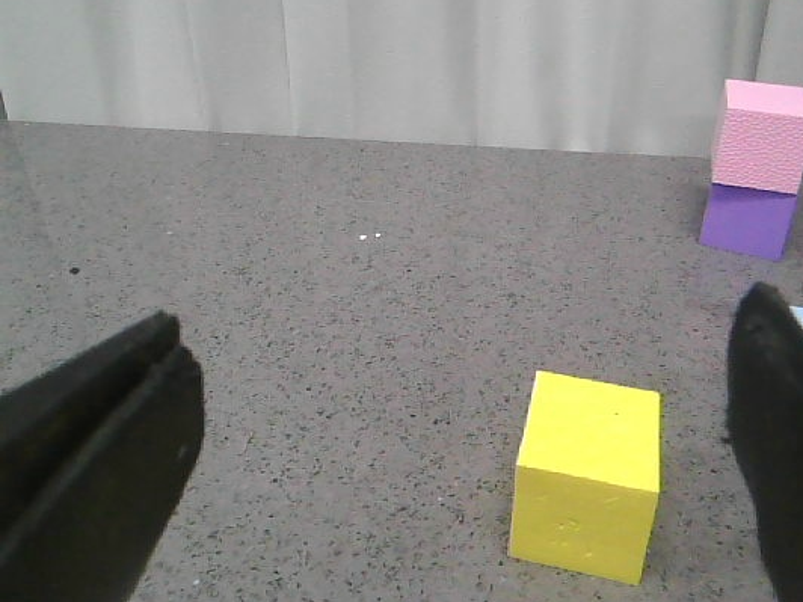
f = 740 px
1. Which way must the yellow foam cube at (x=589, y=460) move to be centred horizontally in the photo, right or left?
Left
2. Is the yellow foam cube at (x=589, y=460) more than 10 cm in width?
No
